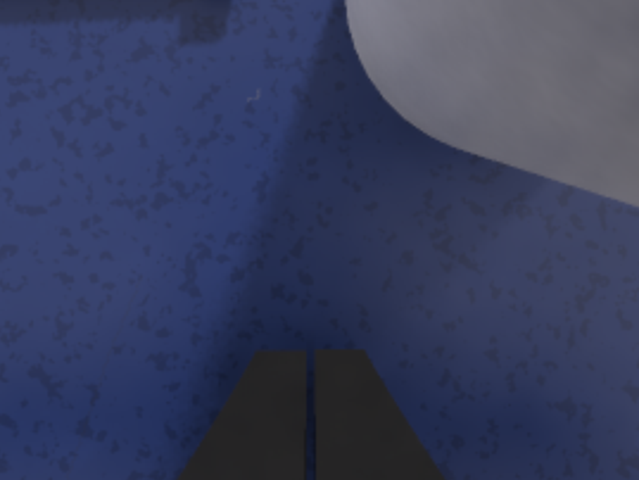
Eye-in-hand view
Is the spot at pixel (359, 193) less than 5 cm from the camera? Answer in JSON.
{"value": false}
Give the depth of the spot at pixel (119, 174) relative to the camera. Give it in centimeters. Round it. Answer in JSON.
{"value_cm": 11}
does the camera sit more than 27 cm from the spot at pixel (419, 136)
Answer in JSON.
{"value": false}
What is the distance between the camera and the spot at pixel (502, 388)? Give it in centimeters. Round it. Answer in JSON.
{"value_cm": 12}
distance from the spot at pixel (419, 136) to the spot at pixel (495, 367)? Give it in centimeters. Round it. Answer in JSON.
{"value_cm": 4}
How far away does the spot at pixel (108, 343) sit from the point where this was shot? Give it in centimeters. Round it. Answer in JSON.
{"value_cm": 12}
